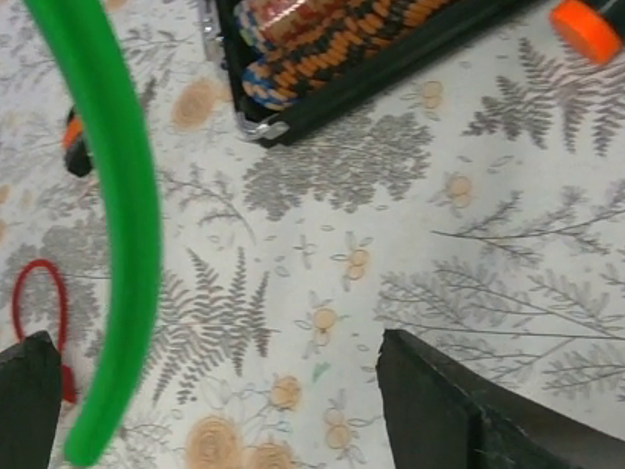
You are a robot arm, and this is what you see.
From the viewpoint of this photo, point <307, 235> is 37 centimeters away.
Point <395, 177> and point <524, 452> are 28 centimeters apart.
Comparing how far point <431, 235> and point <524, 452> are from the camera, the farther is point <431, 235>.
